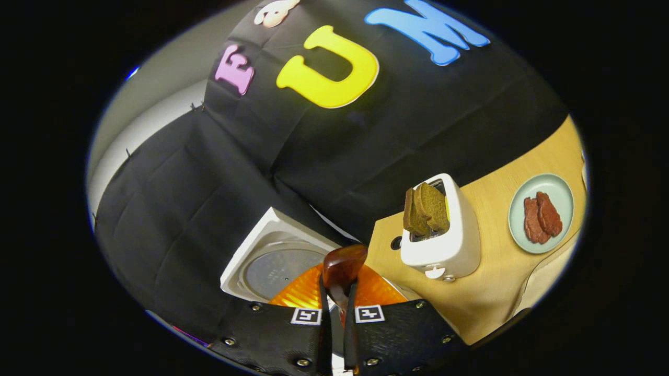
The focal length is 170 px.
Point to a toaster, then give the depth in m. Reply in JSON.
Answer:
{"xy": [444, 235], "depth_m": 0.223}

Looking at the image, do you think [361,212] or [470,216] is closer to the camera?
[470,216]

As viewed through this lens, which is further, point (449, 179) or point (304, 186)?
point (304, 186)

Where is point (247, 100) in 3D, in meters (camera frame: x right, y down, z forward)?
(-0.391, -0.457, 0.564)

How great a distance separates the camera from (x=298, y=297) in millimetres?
77

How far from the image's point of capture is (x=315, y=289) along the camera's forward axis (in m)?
0.09

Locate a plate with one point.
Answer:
(543, 213)

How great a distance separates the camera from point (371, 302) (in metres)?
0.07

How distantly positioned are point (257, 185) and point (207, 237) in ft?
1.58

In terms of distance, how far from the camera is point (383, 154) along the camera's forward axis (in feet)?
1.76

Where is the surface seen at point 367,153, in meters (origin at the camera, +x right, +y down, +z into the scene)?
(0.109, -0.147, 0.559)

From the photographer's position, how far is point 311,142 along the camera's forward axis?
61.7 cm

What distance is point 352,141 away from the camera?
21.63 inches

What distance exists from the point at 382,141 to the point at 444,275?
0.46m

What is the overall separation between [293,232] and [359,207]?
0.54 meters

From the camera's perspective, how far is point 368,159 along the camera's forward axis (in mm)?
572

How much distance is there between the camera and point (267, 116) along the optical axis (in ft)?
1.96

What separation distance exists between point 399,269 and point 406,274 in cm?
3.5

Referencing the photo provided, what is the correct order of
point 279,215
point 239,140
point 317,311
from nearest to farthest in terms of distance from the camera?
point 317,311 < point 279,215 < point 239,140
